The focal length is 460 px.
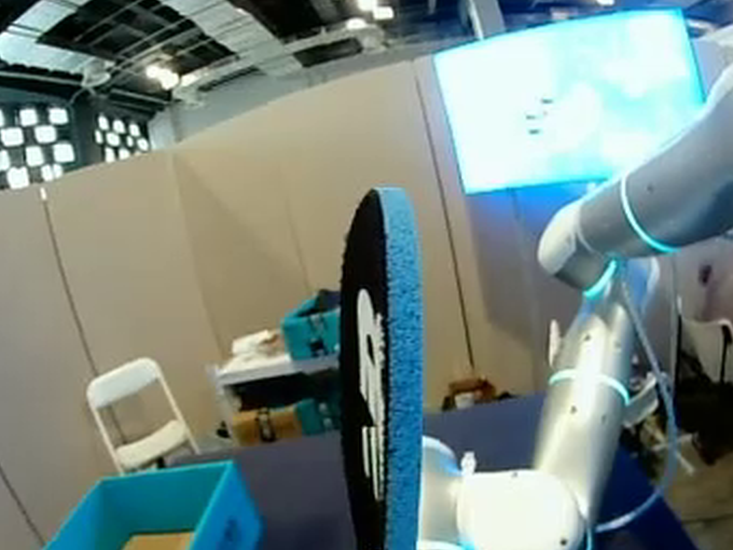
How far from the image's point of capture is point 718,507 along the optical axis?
1.192m

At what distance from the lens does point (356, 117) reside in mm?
2166

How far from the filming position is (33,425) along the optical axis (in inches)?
67.53

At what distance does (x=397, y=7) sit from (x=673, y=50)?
6.552 metres

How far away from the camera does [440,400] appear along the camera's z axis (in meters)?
2.360

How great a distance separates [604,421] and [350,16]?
7.393 m

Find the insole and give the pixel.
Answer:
[386,391]

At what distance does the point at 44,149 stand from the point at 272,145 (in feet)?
19.208

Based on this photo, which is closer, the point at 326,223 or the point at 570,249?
the point at 570,249

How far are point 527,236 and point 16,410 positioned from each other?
2.560m

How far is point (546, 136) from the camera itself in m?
1.614

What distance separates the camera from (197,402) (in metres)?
2.516

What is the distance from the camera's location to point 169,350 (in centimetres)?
242.4

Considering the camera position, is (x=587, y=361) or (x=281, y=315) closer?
(x=587, y=361)

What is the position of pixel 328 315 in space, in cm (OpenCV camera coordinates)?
(-13.5, 14.4, 162.4)

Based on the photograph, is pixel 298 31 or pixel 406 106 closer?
pixel 406 106

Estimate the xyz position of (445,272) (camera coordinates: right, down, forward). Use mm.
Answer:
(383, -15, 2224)

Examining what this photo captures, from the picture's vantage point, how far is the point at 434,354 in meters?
2.334
